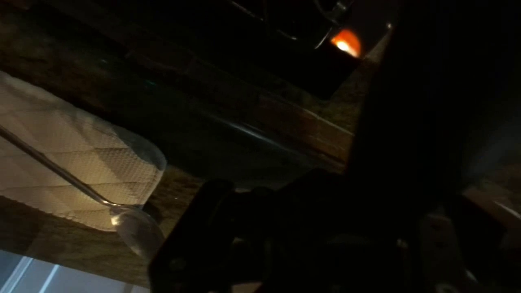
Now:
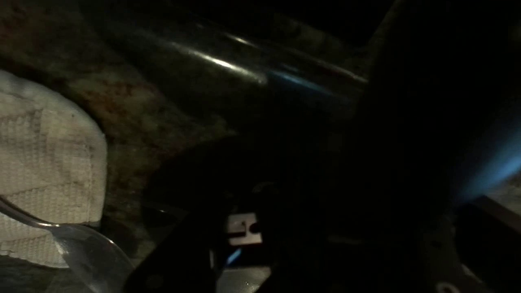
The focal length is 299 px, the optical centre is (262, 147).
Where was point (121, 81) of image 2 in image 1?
[182, 136]
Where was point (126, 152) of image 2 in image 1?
[173, 168]
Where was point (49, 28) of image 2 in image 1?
[151, 110]
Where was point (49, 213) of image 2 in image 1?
[116, 197]
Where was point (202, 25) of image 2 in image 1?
[230, 114]
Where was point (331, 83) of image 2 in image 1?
[295, 146]
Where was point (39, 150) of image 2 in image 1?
[124, 163]
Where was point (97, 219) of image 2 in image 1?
[143, 203]
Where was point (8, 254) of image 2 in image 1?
[72, 218]
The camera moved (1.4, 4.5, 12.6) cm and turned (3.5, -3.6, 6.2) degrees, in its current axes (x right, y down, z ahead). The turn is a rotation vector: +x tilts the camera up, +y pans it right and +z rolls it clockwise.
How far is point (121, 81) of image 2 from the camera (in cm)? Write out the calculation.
Same point in image 1: (182, 136)
Lens distortion: small
Corrected for the turn = (182, 136) rotated by (-3.5, 3.6, -6.2) degrees = (202, 162)
Parallax in x = 202 - 121 = 81 px
Pixels from centre = 202 - 262 = -60 px
Depth = (focal length * move right - pixels from centre * move ahead) / parallax = (299 * 1.4 - (-60) * 12.6) / 81 = (418.6 - (-756)) / 81 = 1174.6 / 81 = 14.5 cm
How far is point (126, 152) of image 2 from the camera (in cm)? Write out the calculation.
Same point in image 1: (173, 168)
Lens distortion: small
Corrected for the turn = (173, 168) rotated by (-3.5, 3.6, -6.2) degrees = (196, 194)
Parallax in x = 196 - 126 = 70 px
Pixels from centre = 196 - 262 = -66 px
Depth = (focal length * move right - pixels from centre * move ahead) / parallax = (299 * 1.4 - (-66) * 12.6) / 70 = (418.6 - (-831.6)) / 70 = 1250.2 / 70 = 17.9 cm
